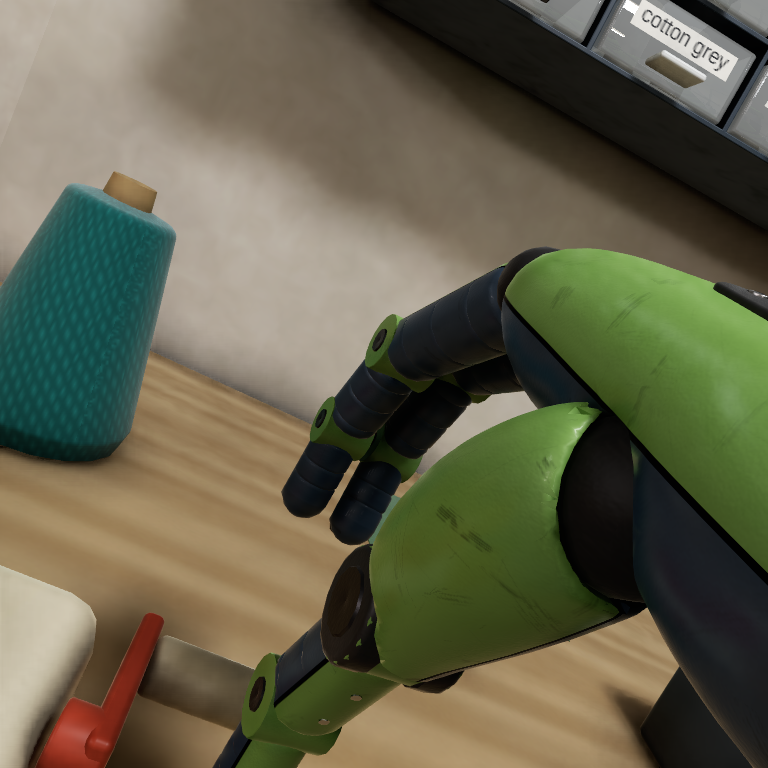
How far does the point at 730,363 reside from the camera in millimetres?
73

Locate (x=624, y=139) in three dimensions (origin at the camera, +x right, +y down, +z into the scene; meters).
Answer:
(0.210, -0.214, 0.612)

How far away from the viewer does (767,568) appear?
0.058 meters

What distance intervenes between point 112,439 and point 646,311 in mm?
359

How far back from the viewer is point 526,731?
349 mm

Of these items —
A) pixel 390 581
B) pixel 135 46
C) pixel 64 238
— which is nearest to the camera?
pixel 390 581

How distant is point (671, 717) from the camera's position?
0.384 metres

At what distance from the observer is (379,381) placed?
18.2 centimetres

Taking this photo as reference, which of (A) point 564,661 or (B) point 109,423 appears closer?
(B) point 109,423

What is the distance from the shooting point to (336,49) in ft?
1.980

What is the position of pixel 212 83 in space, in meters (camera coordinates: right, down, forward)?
(-0.148, -0.259, 0.602)

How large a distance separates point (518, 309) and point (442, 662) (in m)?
0.056

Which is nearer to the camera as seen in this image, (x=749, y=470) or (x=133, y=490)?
(x=749, y=470)

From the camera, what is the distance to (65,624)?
177mm

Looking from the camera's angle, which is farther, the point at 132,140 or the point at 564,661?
the point at 132,140

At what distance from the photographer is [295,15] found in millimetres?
595

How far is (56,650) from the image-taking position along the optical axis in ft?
0.551

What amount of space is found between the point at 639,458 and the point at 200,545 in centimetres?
32.4

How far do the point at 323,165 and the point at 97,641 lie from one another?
0.467 m

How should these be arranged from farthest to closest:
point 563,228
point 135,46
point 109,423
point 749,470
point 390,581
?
1. point 563,228
2. point 135,46
3. point 109,423
4. point 390,581
5. point 749,470

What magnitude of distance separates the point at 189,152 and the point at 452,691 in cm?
48.8

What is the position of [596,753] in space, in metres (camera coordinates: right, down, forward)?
(0.110, 0.191, 0.362)
